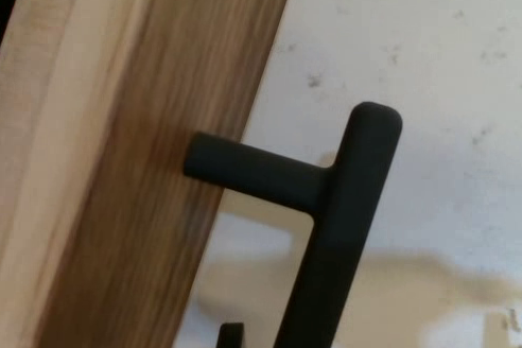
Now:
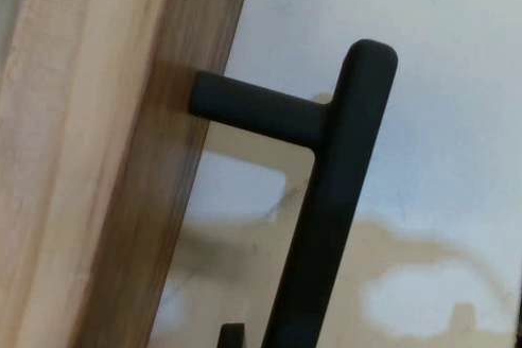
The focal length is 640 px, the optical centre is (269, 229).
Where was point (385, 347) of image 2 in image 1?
out of view
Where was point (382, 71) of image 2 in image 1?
moved
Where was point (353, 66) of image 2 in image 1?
moved
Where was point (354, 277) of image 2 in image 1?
out of view
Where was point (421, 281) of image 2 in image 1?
out of view
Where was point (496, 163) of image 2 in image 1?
out of view
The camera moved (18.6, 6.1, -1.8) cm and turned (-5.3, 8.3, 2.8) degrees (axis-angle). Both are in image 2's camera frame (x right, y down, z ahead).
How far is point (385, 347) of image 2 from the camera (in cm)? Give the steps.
In image 1: out of view, so can't triangulate
Estimated depth ≈ 25.4 cm
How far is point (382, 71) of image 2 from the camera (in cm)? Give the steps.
In image 1: it moved, so can't triangulate
Estimated depth ≈ 18.7 cm
